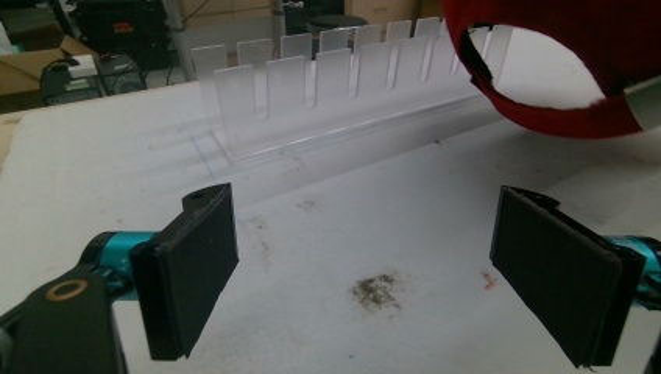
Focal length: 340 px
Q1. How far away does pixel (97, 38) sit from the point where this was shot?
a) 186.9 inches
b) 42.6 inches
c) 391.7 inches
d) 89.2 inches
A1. d

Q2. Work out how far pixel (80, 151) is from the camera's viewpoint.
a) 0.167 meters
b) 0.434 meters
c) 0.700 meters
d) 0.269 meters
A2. d

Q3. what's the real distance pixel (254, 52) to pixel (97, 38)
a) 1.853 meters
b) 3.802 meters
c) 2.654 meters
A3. c

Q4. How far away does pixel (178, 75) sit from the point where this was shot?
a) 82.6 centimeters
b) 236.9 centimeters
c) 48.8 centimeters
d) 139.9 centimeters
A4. b

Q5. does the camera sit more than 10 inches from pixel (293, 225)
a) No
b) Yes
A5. a

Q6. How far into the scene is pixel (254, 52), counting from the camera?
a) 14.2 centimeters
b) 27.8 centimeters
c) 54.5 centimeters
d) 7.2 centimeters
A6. b

